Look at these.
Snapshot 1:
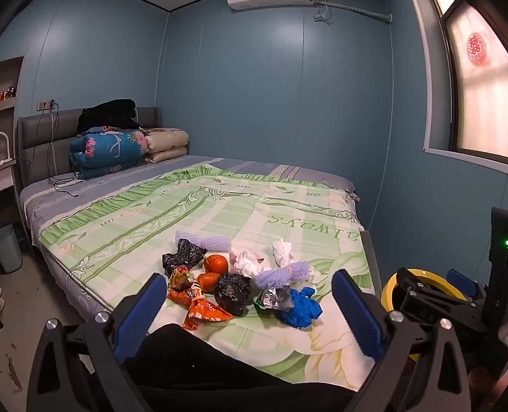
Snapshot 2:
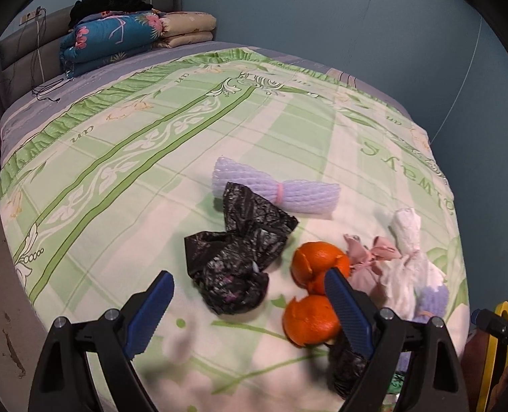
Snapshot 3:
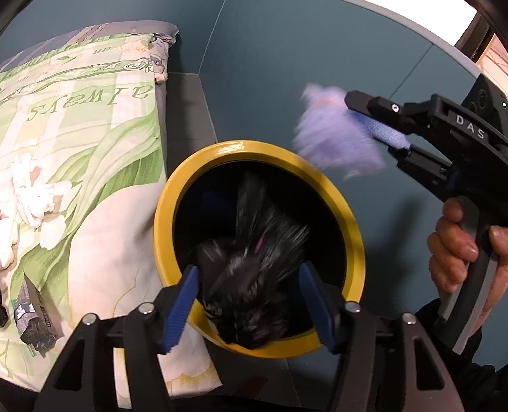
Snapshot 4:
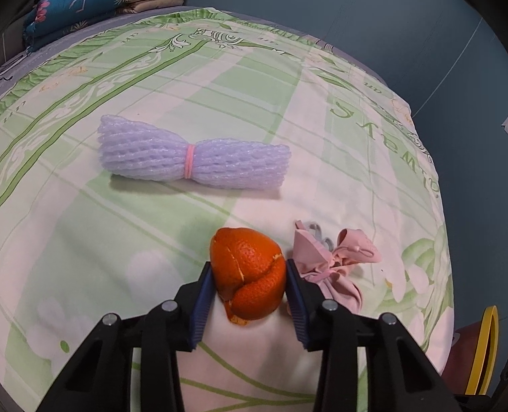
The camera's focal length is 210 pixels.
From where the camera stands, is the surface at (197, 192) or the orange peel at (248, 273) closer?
orange peel at (248, 273)
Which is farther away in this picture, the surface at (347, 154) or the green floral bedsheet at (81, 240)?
surface at (347, 154)
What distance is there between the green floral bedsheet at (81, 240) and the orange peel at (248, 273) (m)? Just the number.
0.123
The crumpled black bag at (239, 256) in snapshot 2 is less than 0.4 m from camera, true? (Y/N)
Y
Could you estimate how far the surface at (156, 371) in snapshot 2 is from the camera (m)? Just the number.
0.113
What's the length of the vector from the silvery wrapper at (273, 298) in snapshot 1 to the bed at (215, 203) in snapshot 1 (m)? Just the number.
0.596
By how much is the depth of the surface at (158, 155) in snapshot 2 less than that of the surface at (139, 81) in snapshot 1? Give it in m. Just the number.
1.640
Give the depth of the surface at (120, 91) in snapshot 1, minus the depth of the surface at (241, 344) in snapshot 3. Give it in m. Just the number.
1.577
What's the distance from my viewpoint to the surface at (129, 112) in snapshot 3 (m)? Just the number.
0.325
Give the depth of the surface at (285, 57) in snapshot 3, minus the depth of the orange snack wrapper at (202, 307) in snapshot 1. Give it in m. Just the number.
0.217
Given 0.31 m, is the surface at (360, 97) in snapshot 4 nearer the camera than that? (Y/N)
N
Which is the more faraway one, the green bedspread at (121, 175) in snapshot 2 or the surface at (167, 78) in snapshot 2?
surface at (167, 78) in snapshot 2
